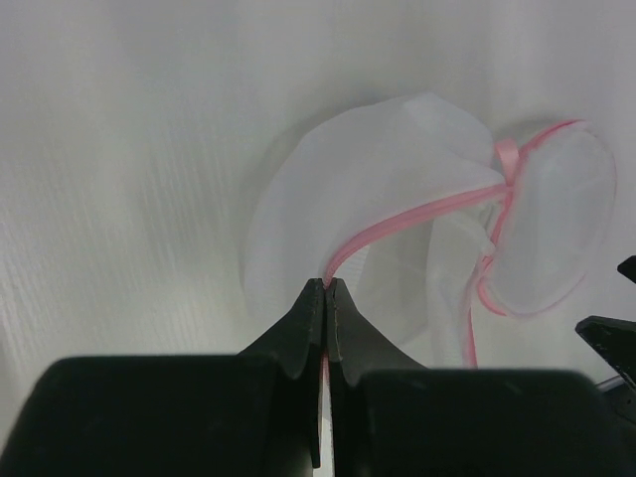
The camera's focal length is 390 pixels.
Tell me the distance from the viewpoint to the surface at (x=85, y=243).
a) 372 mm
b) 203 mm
b

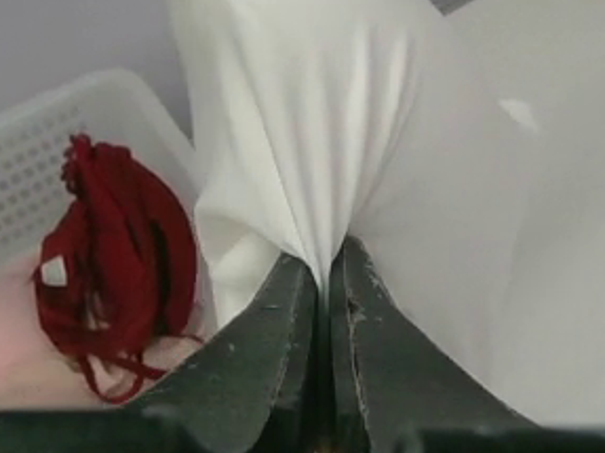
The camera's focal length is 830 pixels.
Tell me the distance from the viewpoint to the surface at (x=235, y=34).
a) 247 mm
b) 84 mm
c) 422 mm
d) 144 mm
d

